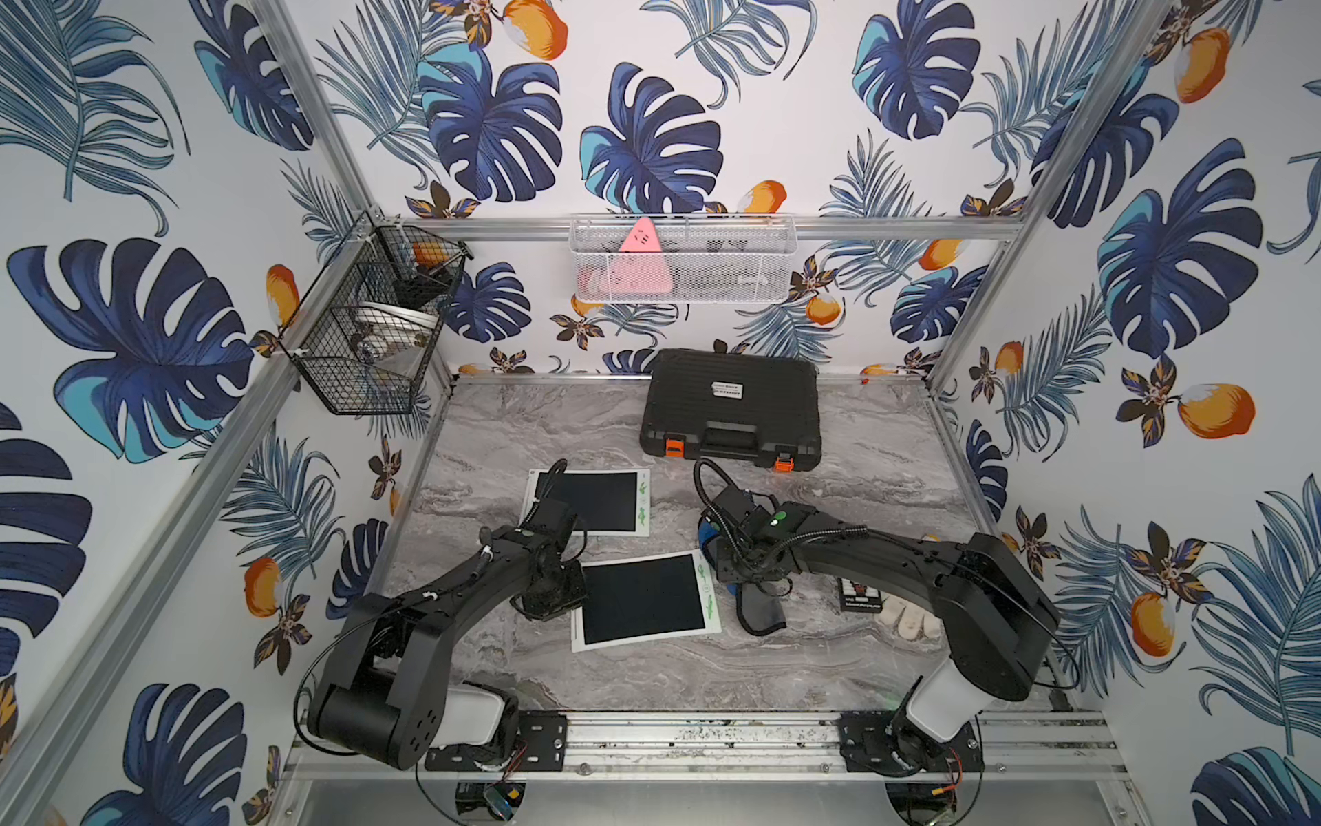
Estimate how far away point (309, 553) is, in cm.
80.3
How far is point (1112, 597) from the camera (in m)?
0.768
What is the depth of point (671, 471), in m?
1.074
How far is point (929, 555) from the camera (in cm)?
50.2
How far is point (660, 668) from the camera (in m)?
0.832
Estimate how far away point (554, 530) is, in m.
0.733
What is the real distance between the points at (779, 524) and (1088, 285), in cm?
65.7
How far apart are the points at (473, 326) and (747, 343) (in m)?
0.634
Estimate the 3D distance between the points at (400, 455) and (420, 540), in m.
0.216
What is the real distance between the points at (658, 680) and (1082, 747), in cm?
64.0
